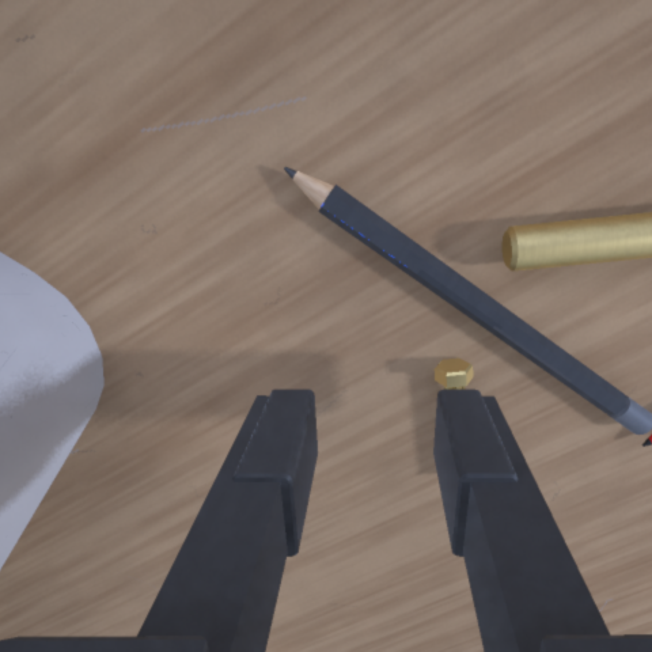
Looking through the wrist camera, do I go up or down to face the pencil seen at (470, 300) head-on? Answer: up
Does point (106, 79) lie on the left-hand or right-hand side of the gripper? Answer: left
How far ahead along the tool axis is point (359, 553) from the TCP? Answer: 0.021m
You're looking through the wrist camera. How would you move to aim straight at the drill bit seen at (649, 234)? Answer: right: 0.064m and up: 0.044m
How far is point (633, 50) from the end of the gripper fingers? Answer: 0.103m
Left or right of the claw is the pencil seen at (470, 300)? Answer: right
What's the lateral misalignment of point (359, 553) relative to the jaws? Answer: left: 0.006m
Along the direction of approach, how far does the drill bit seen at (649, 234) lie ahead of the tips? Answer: 0.011m
